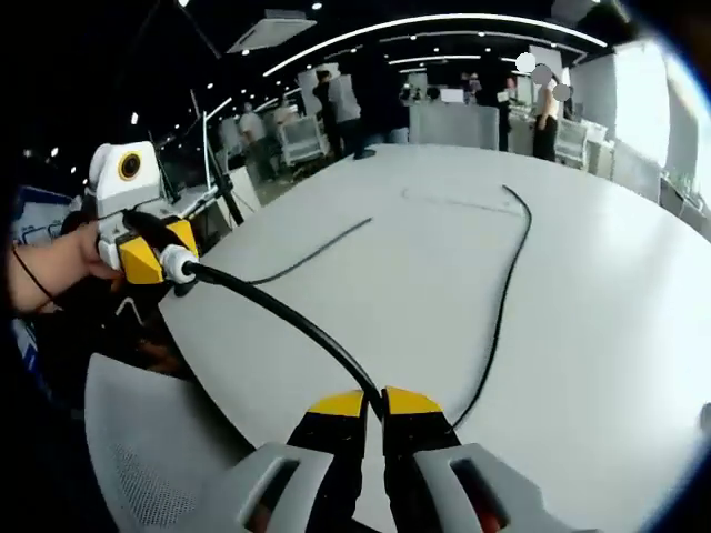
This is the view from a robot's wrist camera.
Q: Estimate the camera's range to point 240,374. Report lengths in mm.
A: About 267 millimetres
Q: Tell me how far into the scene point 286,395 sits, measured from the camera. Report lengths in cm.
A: About 23.8 centimetres
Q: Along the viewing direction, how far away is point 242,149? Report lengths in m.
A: About 3.451 metres
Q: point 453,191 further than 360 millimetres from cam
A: Yes
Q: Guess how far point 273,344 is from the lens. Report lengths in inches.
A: About 11.8 inches
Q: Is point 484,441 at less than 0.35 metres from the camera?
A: Yes
